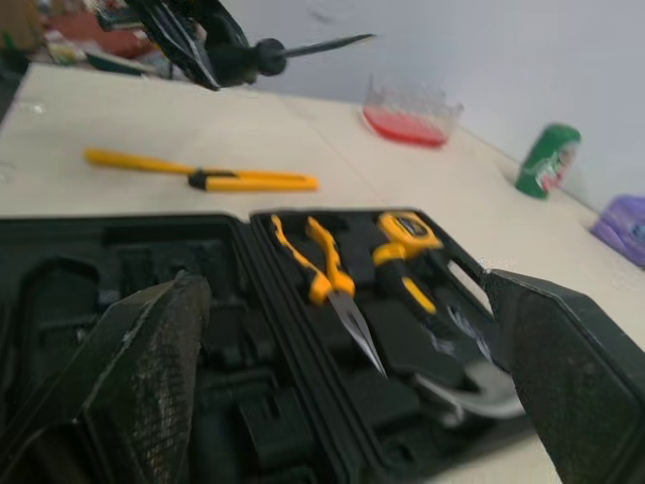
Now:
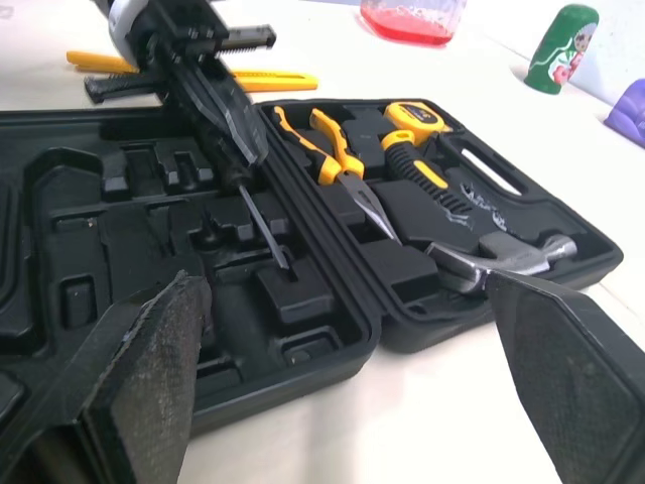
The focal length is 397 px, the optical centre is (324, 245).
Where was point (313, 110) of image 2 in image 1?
[309, 219]
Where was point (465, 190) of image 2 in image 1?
[451, 312]
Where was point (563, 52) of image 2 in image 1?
[549, 163]
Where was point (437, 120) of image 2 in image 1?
[428, 234]
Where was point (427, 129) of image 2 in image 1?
[418, 244]
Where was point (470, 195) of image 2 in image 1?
[456, 317]
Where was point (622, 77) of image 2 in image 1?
[604, 188]
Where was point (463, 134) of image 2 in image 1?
[452, 250]
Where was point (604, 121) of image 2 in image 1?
[590, 230]
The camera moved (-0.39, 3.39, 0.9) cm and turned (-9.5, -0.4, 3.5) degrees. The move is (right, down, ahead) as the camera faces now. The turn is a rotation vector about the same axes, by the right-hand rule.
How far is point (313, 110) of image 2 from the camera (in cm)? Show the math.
Same point in image 1: (309, 219)
Lens distortion: small
Without the rotation = (309, 219) rotated by (9.5, 0.4, -3.5) degrees = (308, 153)
Shift in y = 153 - 110 = 43 px
Pixels from centre = 153 - 245 = -92 px
Depth = (focal length × move down - pixels from centre × move ahead) / shift = (397 × 3.39 - (-92) × 0.9) / 43 = (1345.83 - (-82.8)) / 43 = 1428.63 / 43 = 33.2 cm
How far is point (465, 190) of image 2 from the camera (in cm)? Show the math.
Same point in image 1: (451, 312)
Lens distortion: small
Without the rotation = (451, 312) rotated by (9.5, 0.4, -3.5) degrees = (454, 238)
Shift in y = 238 - 190 = 48 px
Pixels from centre = 238 - 245 = -7 px
Depth = (focal length × move down - pixels from centre × move ahead) / shift = (397 × 3.39 - (-7) × 0.9) / 48 = (1345.83 - (-6.3)) / 48 = 1352.13 / 48 = 28.2 cm
